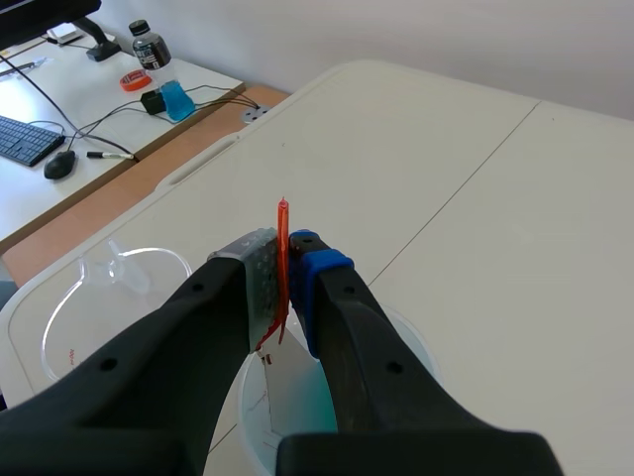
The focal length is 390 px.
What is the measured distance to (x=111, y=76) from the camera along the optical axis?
120.6 cm

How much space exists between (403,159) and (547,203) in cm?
14.3

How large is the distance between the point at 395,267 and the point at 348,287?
0.785 ft

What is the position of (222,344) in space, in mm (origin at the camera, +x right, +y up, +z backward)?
(-24, -26, -91)

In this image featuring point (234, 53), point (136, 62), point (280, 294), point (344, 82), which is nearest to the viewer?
point (280, 294)

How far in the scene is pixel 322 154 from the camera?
438 mm

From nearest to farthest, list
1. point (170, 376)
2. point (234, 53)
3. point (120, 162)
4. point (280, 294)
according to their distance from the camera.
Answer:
point (170, 376) → point (280, 294) → point (120, 162) → point (234, 53)

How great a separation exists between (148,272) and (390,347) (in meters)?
0.27

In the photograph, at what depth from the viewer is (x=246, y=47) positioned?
95.9 cm

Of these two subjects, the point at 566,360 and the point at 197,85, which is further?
the point at 197,85

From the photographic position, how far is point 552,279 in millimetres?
295

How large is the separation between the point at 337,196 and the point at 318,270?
295 mm

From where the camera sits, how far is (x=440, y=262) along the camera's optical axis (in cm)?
32.2

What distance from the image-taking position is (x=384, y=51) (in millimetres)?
692

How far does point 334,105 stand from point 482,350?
345 mm

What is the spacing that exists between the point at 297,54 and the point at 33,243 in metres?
0.68

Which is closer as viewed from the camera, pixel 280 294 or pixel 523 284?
pixel 280 294

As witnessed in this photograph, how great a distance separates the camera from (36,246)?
2.497 ft

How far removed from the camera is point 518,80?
56.8cm

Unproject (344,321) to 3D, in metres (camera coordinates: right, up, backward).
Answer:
(0.004, -0.017, -0.079)

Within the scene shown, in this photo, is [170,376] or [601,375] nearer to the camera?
[170,376]

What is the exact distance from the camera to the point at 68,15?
3.616 ft

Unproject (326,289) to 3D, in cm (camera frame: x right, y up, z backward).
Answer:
(0.1, -1.3, -9.2)
